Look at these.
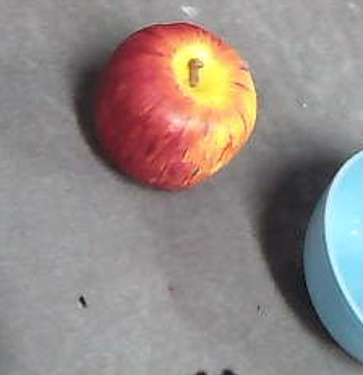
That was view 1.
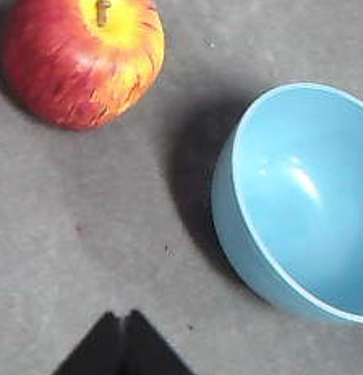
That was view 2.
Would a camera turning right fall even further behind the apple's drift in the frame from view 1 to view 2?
yes
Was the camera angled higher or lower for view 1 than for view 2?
higher
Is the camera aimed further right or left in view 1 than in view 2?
left
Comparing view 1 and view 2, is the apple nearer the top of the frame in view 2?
yes
